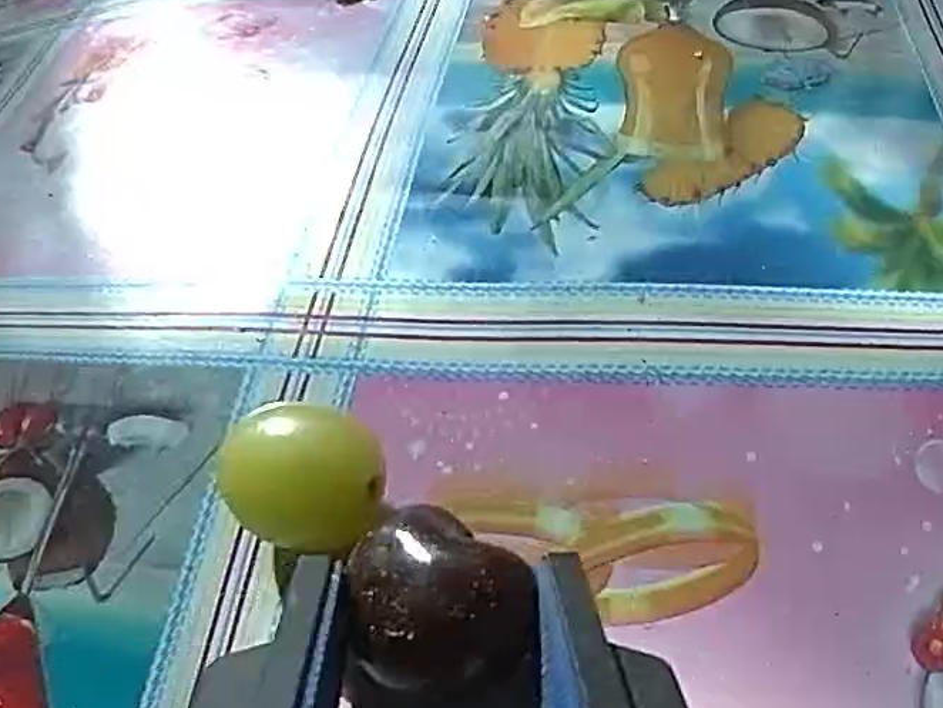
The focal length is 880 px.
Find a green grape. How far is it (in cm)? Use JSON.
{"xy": [298, 473], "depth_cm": 12.5}
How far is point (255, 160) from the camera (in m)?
0.20
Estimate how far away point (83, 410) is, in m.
0.17
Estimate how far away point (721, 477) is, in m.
0.13
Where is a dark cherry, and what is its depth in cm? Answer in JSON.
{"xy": [438, 616], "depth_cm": 10.6}
